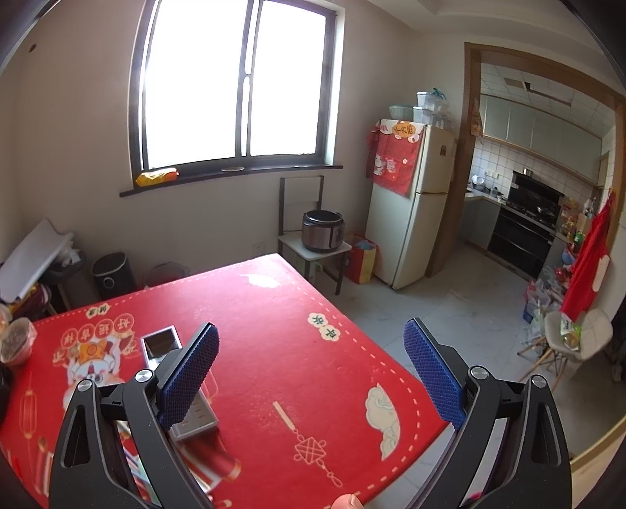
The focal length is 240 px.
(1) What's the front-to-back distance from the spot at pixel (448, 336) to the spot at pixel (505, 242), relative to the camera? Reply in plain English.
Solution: The gap is 3.1 ft.
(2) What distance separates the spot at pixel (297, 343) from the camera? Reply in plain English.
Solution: Around 1.8 ft.
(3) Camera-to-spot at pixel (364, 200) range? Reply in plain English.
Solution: It's roughly 7.0 ft from the lens.
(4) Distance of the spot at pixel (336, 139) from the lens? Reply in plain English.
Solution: 5.5 ft.
